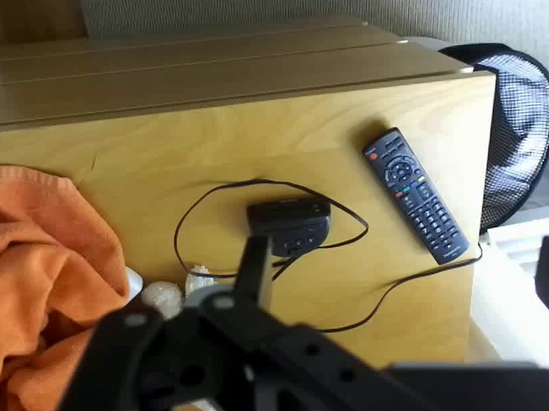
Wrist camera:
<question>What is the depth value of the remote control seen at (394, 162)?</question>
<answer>57.6 cm</answer>
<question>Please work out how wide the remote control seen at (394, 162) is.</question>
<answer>4.9 cm</answer>
